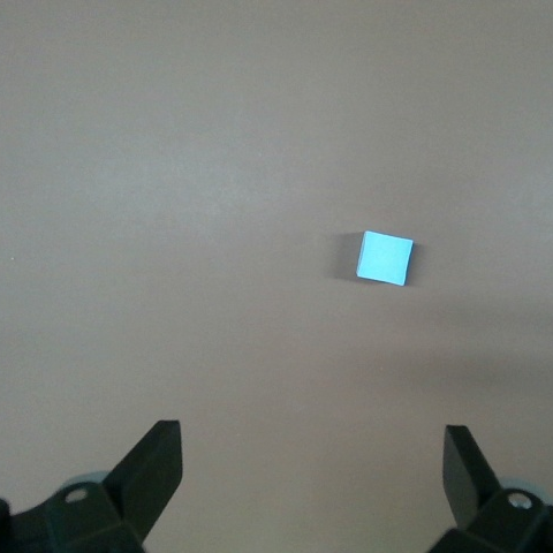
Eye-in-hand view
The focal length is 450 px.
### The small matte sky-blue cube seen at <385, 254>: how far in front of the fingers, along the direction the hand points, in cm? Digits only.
42

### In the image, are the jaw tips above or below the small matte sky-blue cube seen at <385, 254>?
below

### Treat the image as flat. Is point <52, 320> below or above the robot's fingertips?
above

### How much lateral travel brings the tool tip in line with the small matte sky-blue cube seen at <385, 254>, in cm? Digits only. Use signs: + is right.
+7

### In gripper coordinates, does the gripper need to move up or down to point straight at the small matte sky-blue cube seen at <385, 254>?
up

